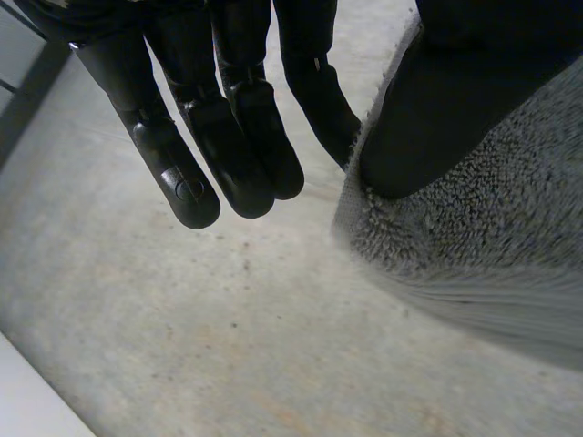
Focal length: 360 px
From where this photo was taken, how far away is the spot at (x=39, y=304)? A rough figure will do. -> 84 cm
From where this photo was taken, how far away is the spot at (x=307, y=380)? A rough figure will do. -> 54 cm
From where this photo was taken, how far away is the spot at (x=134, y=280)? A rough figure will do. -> 74 cm
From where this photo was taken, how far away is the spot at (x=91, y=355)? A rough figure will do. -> 73 cm
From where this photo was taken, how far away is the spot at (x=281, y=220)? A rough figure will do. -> 65 cm
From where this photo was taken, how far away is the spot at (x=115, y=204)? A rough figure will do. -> 85 cm
